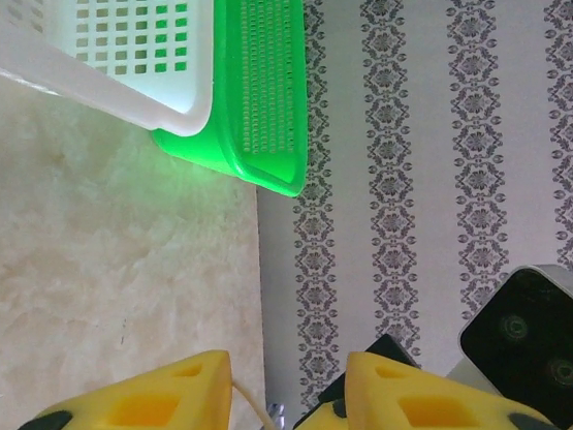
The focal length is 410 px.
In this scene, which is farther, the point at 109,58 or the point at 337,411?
the point at 109,58

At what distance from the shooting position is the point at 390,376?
7.8 centimetres

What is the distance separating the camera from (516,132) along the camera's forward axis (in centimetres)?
61.0

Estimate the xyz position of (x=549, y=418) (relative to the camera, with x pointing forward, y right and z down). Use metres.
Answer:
(0.124, 0.082, 0.063)

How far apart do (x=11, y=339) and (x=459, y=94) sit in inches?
25.37

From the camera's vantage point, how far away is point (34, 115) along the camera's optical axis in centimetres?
26.5

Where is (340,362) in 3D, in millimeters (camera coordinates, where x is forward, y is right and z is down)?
(677, 90, 247)

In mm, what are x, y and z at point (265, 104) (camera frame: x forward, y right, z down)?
(561, -28, -151)

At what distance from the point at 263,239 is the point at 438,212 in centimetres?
29.5

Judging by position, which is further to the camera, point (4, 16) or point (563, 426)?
point (4, 16)

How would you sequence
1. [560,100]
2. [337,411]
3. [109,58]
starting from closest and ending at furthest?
[337,411]
[109,58]
[560,100]

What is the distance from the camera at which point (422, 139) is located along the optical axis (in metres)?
0.650

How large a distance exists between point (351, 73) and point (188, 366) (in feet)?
2.212

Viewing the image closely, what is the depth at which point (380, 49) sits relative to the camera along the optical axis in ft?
2.208

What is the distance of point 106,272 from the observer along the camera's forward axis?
0.320 m

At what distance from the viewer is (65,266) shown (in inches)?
11.13

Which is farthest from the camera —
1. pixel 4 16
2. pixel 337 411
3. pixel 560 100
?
pixel 560 100

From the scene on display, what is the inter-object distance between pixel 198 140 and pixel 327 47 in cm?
44.3

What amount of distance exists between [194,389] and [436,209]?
625mm

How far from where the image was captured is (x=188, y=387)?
7.2cm

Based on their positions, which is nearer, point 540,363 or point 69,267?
point 540,363

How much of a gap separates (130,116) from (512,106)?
59.9 cm

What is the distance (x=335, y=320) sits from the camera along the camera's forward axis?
2.240ft
